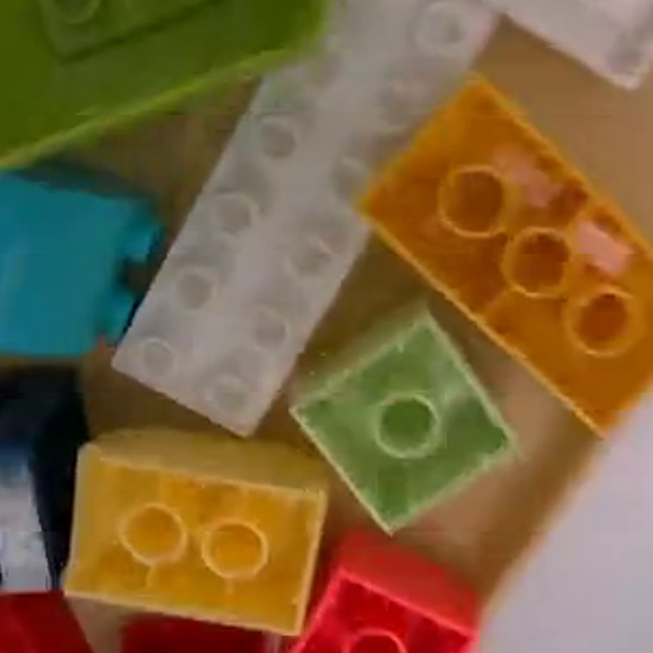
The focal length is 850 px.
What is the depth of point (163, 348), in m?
0.168
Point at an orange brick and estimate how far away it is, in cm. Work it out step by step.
Location: (541, 259)
Opposite edges: (473, 324), (600, 193)
Size in the image = √((600 - 473)² + (324 - 193)²) = 182 px
Physical size ≈ 3.2 cm
Depth = focal length × physical size / size in the image = 850 × 3.2 / 182 = 14.9 cm
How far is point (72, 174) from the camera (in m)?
0.155
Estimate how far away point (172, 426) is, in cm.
18.2
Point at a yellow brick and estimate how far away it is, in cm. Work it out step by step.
Location: (198, 530)
Opposite edges: (75, 504), (319, 545)
Size in the image = √((319 - 75)² + (545 - 504)²) = 247 px
Physical size ≈ 4.8 cm
Depth = focal length × physical size / size in the image = 850 × 4.8 / 247 = 16.5 cm
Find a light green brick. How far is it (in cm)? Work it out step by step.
Location: (404, 419)
Opposite edges: (351, 348), (453, 490)
Size in the image = √((453 - 351)² + (490 - 348)²) = 175 px
Physical size ≈ 3.4 cm
Depth = focal length × physical size / size in the image = 850 × 3.4 / 175 = 16.5 cm
